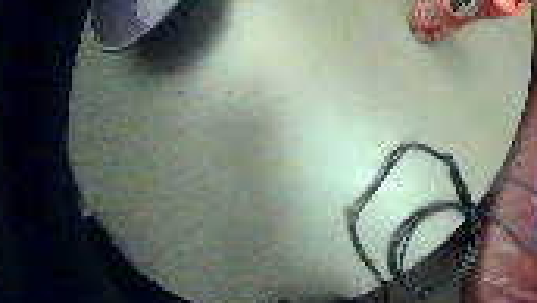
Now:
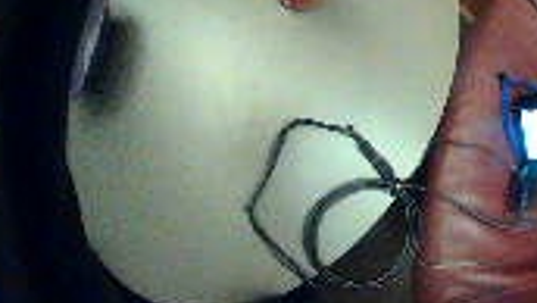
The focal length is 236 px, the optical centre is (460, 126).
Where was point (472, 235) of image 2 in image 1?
[515, 258]
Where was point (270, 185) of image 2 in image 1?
[374, 196]
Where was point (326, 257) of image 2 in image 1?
[405, 264]
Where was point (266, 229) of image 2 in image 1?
[360, 234]
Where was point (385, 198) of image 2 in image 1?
[458, 218]
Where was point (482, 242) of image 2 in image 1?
[520, 264]
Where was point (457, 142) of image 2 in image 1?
[516, 180]
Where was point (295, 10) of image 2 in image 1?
[423, 42]
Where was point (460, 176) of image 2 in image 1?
[514, 208]
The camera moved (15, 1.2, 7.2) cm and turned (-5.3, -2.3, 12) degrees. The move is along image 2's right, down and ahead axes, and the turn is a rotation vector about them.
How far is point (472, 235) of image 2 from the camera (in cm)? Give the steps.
Match in image 1: (515, 258)
Lens distortion: too large to triangulate
Depth ≈ 35.7 cm
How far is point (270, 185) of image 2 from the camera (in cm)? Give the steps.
Match in image 1: (374, 196)
Lens distortion: too large to triangulate
Depth ≈ 23.2 cm
